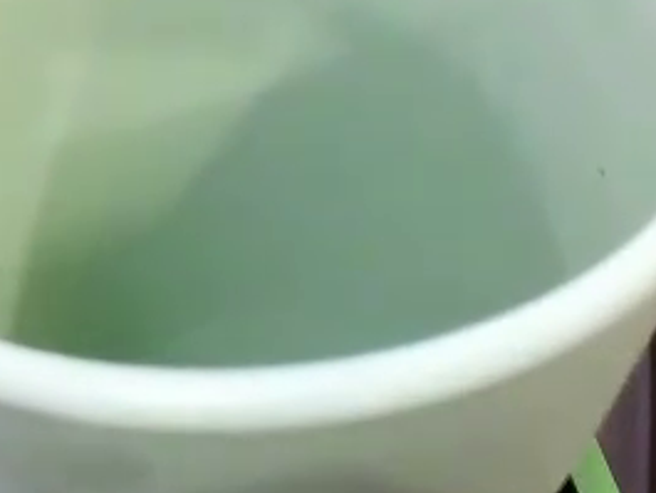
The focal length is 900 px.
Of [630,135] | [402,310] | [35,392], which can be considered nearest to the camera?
[35,392]

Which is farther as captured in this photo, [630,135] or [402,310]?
[402,310]

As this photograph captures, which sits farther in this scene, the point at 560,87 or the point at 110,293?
the point at 110,293

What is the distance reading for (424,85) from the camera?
0.124 metres

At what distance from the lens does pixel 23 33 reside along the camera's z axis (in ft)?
0.363

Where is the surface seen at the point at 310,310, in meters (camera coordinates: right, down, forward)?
(-0.003, 0.011, 0.151)

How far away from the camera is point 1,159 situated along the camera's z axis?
11.4cm

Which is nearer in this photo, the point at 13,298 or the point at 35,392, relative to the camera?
the point at 35,392

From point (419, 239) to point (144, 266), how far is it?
0.143 feet

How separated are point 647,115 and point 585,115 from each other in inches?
0.46

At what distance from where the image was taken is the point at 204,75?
12.8cm

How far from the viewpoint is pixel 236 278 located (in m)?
0.148

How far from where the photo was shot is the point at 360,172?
0.136m

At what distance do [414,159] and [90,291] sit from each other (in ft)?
0.176

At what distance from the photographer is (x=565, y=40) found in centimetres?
10.6

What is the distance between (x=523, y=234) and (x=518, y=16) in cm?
3.0

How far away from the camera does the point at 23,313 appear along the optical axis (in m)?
0.126

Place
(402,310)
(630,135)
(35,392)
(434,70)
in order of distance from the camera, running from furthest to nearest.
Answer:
1. (402,310)
2. (434,70)
3. (630,135)
4. (35,392)

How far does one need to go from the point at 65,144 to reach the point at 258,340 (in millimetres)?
51

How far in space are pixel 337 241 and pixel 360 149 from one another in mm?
17

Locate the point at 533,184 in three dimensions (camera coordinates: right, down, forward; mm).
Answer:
(28, -8, 118)

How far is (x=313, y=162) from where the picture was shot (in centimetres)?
13.6

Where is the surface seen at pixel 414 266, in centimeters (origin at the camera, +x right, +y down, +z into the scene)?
(1.4, 0.3, 14.0)
